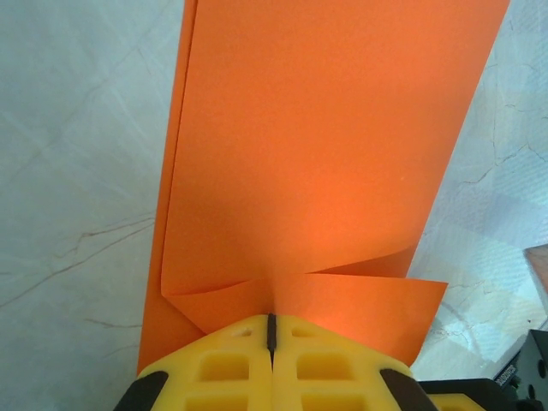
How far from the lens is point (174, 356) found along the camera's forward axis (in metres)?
0.068

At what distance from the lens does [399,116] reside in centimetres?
9.9

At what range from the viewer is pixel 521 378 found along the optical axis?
142mm

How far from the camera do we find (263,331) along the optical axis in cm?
7.9

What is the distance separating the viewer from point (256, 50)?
6.5cm

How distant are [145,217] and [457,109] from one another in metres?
0.112

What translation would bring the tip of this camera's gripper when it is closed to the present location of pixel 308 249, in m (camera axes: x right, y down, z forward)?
(0.010, -0.023, 0.001)

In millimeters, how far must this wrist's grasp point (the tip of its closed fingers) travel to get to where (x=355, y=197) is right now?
46

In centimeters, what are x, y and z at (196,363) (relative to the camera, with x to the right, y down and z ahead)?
(-1.5, 3.2, 6.7)

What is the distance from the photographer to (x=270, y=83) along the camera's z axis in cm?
6.9

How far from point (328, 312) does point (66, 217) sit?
3.17 inches

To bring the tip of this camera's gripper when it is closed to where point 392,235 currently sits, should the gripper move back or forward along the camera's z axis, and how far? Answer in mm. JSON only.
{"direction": "forward", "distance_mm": 25}

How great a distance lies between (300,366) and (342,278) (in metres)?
0.040

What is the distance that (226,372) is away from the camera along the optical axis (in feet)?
0.239

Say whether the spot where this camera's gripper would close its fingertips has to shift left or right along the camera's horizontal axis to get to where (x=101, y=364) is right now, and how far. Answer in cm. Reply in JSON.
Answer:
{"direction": "left", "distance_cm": 3.4}

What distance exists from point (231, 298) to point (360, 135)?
0.054 metres

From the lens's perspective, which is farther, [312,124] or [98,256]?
[312,124]

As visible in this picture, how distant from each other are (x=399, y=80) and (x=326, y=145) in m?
0.031

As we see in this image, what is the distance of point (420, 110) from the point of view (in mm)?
104

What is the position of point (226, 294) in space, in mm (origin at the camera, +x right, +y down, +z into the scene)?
(-10, 21, 80)

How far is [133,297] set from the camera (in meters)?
0.066

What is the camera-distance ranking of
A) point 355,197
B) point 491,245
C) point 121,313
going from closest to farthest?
point 121,313 < point 355,197 < point 491,245

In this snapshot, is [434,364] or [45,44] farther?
[434,364]

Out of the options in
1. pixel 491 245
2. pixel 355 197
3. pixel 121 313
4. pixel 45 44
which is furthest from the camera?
pixel 491 245

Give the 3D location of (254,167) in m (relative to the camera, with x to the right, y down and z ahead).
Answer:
(-0.003, -0.009, 0.073)

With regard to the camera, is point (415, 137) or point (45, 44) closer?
point (45, 44)
